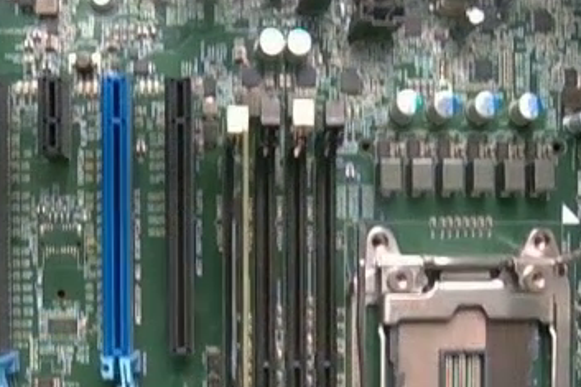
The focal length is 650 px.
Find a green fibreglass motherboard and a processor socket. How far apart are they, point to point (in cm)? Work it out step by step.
Green fibreglass motherboard: pixel (69, 280), depth ≈ 21.9 cm
Processor socket: pixel (464, 379), depth ≈ 22.0 cm
Offset across the image ≈ 13.8 cm
Depth offset = 22.0 - 21.9 = 0.1 cm
Distance = √(offset across the image² + depth offset²) = √(13.8² + 0.1²) = 13.8 cm
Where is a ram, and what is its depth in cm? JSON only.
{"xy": [242, 297], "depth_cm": 21.8}
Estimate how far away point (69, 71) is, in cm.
21.8
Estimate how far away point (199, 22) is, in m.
0.219
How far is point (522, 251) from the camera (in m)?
0.222
